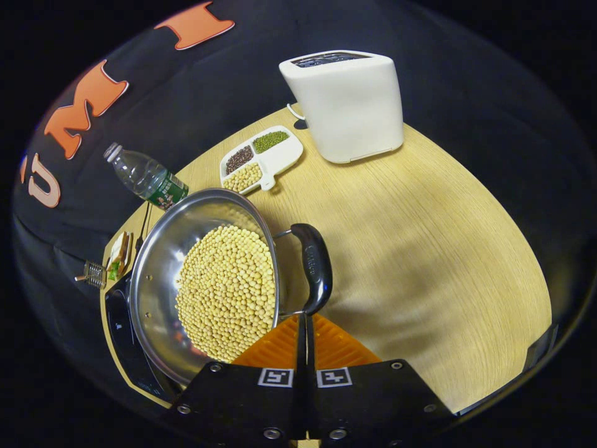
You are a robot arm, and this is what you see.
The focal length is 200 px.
Input: How far apart are the spot at pixel [147, 326] and the spot at pixel [423, 257] in real space, point to point? I need it in cm.
Output: 36
Input: What's the camera's distance to the spot at pixel [397, 209]? I need it in cm.
Output: 21
Input: distance from camera to the spot at pixel [423, 257]? I need it in cm.
Output: 17
Input: How far into the scene is the spot at pixel [281, 375], counting from the camera? I need it in cm.
Output: 6
Input: What distance is there between the spot at pixel [351, 215] and the spot at pixel [142, 327]? I need it in cm.
Output: 33
